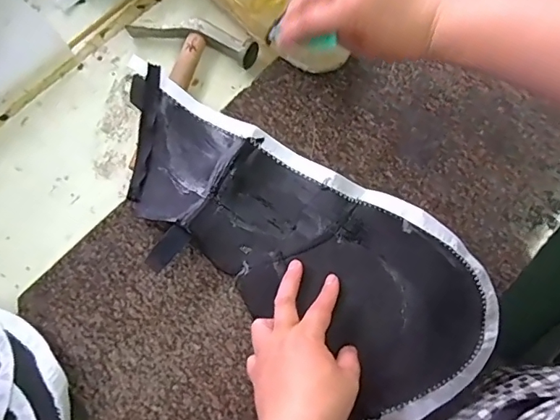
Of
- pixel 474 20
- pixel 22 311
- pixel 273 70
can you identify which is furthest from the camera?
pixel 273 70

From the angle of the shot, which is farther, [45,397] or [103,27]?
[103,27]

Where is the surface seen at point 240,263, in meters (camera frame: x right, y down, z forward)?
(-0.038, 0.052, 0.468)

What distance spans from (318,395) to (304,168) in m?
0.22

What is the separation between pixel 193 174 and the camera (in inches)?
19.35

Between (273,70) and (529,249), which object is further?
(273,70)

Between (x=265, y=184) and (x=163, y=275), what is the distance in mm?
135

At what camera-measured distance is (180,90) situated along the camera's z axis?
51.8 centimetres

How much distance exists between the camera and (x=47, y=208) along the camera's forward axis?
51.9cm

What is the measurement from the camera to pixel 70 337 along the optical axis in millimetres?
466

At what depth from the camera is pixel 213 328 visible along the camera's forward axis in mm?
459

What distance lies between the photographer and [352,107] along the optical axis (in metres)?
0.51

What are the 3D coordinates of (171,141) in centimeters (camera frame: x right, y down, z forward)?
(-11.2, -7.2, 50.5)

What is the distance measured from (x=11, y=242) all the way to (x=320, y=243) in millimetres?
320

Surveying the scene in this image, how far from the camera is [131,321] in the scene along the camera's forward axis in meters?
0.47

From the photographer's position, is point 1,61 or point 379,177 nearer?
point 379,177

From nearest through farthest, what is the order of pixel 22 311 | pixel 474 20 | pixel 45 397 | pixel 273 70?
pixel 474 20, pixel 45 397, pixel 22 311, pixel 273 70

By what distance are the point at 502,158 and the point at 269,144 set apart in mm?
244

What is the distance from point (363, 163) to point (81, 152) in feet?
1.01

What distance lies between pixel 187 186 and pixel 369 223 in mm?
186

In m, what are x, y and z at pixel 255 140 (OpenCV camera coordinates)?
(-0.024, -0.072, 0.492)

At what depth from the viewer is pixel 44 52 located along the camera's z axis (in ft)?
1.85

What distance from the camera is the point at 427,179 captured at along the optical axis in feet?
1.58
